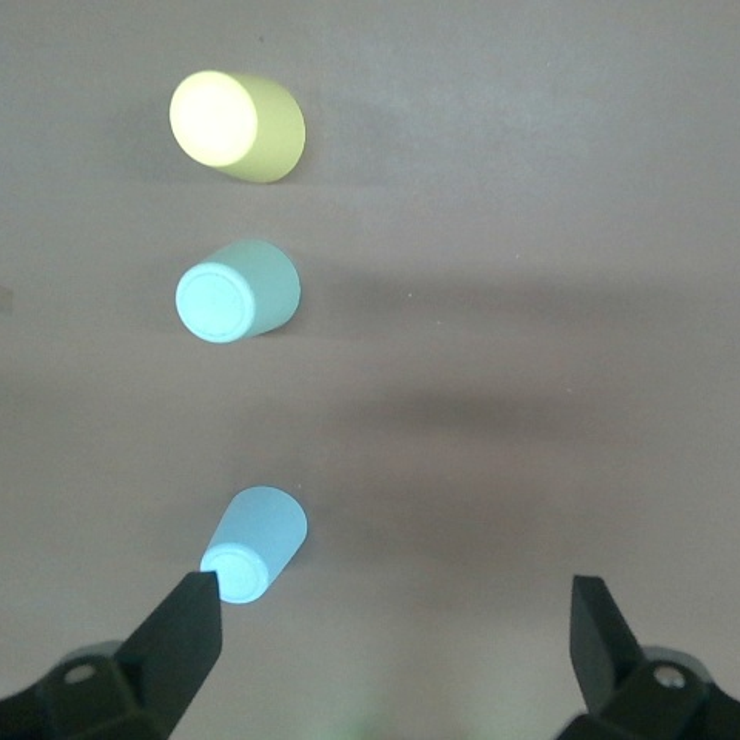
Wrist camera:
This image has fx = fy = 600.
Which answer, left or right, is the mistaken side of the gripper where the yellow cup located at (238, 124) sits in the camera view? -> right
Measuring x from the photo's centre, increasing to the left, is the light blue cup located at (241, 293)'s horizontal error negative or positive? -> positive
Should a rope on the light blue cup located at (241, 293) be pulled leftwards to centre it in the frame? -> no
